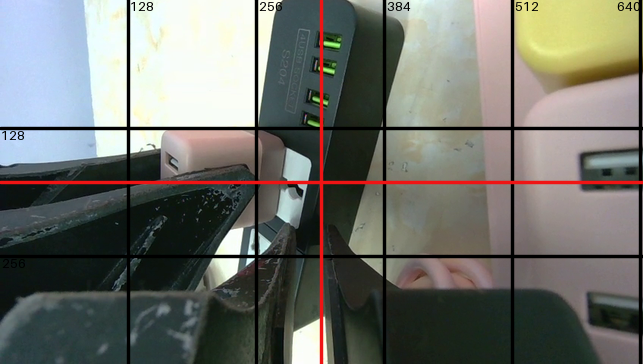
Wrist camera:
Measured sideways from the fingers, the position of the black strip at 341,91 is 0.4 inches right.
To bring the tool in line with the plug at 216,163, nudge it left.
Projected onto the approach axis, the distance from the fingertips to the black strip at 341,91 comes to 0.9 inches.
